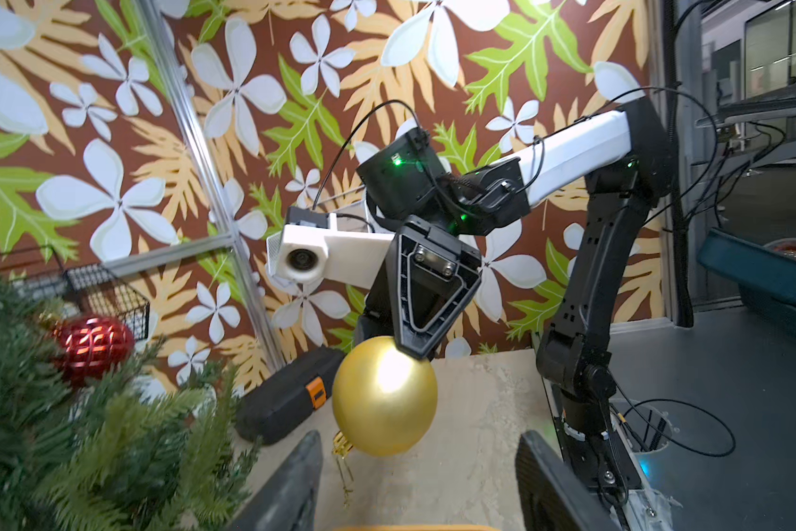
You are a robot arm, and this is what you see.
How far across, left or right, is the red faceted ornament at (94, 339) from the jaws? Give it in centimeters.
24.9 left

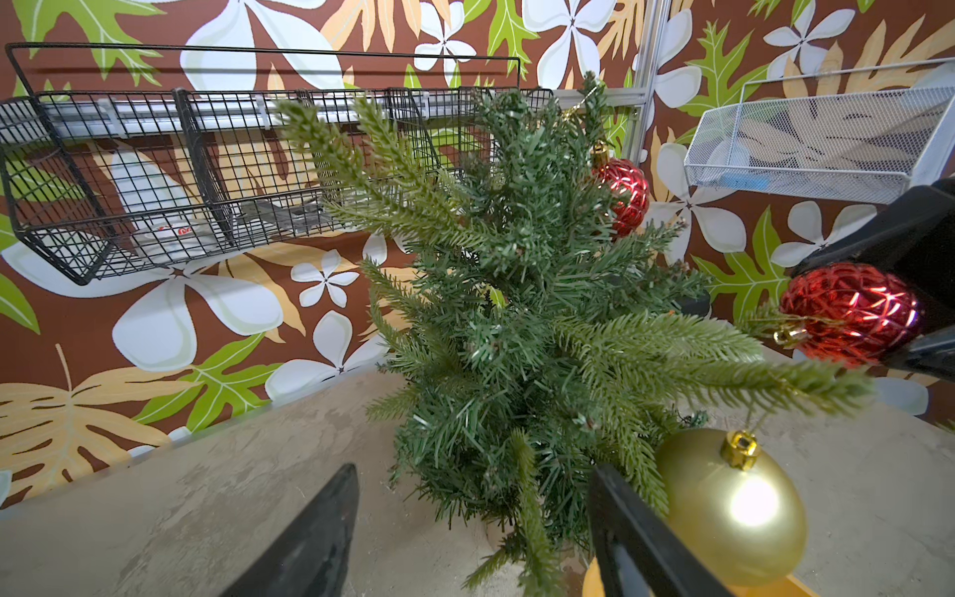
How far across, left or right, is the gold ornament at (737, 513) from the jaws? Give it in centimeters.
10.1 right

